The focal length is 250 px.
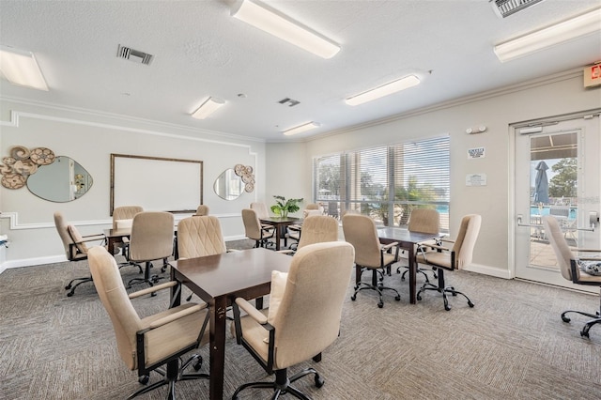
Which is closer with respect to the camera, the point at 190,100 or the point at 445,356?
the point at 445,356

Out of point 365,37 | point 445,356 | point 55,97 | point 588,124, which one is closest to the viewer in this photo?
point 445,356

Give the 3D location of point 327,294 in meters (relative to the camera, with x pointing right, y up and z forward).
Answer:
(0.13, -0.47, 1.25)

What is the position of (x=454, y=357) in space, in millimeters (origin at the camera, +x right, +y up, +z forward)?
(1184, -1206, 1938)

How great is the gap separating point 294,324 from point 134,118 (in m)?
5.59

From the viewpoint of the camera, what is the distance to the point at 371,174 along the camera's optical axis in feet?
18.2

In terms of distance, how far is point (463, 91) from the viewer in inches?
149

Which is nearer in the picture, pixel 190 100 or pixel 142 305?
pixel 142 305

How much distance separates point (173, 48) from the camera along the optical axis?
2666mm

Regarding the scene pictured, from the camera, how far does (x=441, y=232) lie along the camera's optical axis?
173 inches

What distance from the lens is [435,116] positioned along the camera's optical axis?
4.42 metres

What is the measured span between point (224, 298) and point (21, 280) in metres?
4.16

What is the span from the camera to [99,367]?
1.81m

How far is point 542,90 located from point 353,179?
3.39 m

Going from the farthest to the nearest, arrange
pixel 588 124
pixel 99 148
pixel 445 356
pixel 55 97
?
pixel 99 148, pixel 55 97, pixel 588 124, pixel 445 356

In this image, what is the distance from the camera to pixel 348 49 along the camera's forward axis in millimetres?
2688

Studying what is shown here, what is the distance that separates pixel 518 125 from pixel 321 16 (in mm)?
3307

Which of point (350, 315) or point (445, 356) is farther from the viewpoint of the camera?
point (350, 315)

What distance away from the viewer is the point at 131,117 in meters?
5.06

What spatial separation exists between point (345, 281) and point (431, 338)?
147 centimetres

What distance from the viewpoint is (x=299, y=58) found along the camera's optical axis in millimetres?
2857

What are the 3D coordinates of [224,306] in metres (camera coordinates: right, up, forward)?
(-0.41, -0.58, 1.38)

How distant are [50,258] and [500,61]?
23.8 feet
